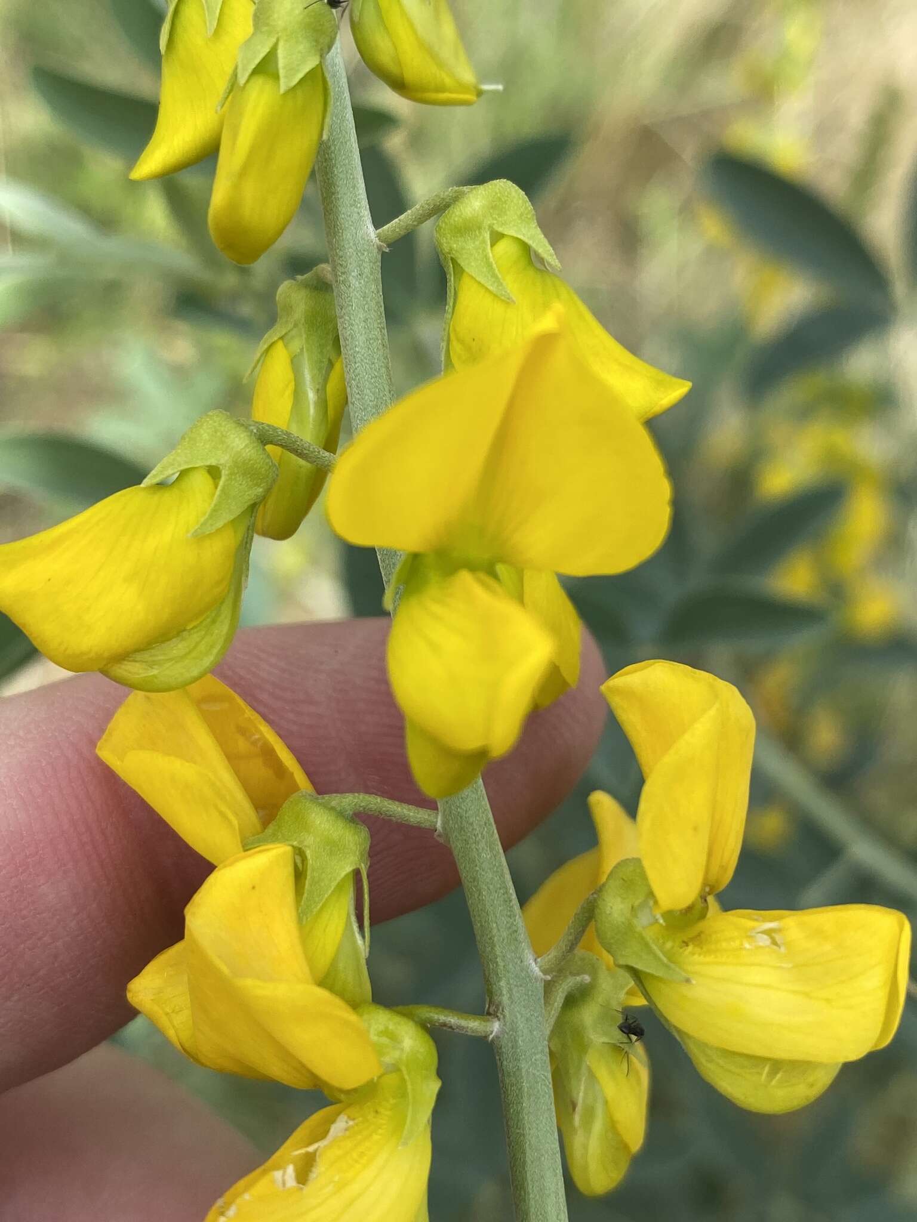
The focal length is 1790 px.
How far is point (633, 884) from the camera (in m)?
0.114
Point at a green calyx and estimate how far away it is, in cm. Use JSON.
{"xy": [319, 847], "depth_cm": 11.0}
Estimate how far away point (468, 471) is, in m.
0.097
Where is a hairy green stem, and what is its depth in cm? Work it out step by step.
Position in the image: (356, 269)
Endpoints: (334, 45), (389, 580)
Size in the image = √((389 − 334)² + (580 − 45)²) = 538 px
True size ≈ 3.4 cm
Depth = focal length × true size / size in the image = 1790 × 3.4 / 538 = 11.3 cm
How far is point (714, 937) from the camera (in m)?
0.113
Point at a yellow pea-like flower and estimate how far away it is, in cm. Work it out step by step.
Position in the image: (486, 517)
Endpoints: (427, 792), (559, 312)
Size in the image = √((559 − 427)² + (792 − 312)²) = 498 px
True size ≈ 2.7 cm
Depth = focal length × true size / size in the image = 1790 × 2.7 / 498 = 9.7 cm
